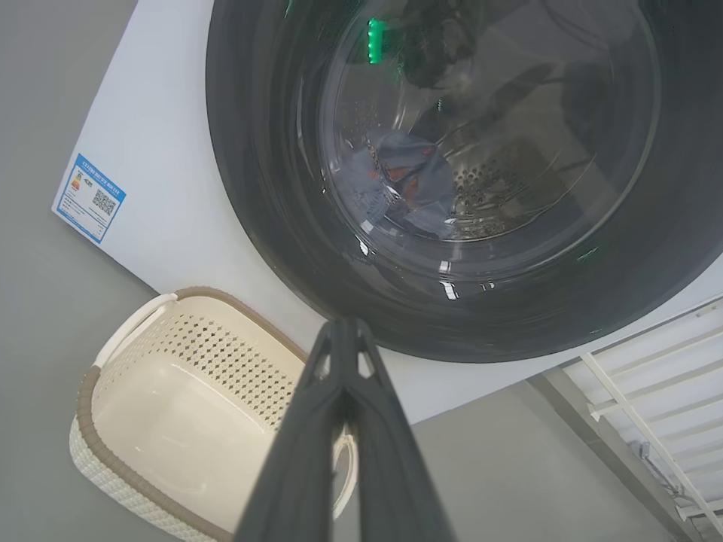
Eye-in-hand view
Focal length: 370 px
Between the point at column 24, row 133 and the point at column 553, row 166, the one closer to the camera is the point at column 553, row 166.
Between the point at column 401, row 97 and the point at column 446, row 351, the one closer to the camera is the point at column 401, row 97.
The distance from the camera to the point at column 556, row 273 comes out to 40.4 centimeters.
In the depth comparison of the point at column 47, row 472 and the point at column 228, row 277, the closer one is the point at column 47, row 472.
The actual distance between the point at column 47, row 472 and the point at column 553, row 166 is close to 61.4 centimeters.
